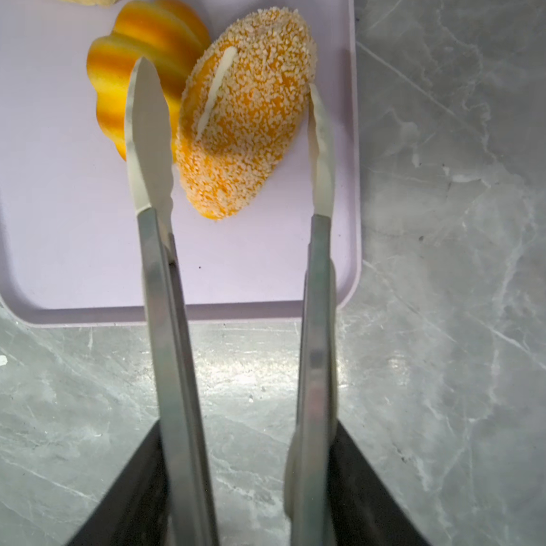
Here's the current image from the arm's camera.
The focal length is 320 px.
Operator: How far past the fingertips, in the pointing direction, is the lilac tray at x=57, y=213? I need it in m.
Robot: The lilac tray at x=57, y=213 is 0.164 m ahead.
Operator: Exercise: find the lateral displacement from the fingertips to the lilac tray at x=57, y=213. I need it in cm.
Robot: Should be 13.7 cm left.
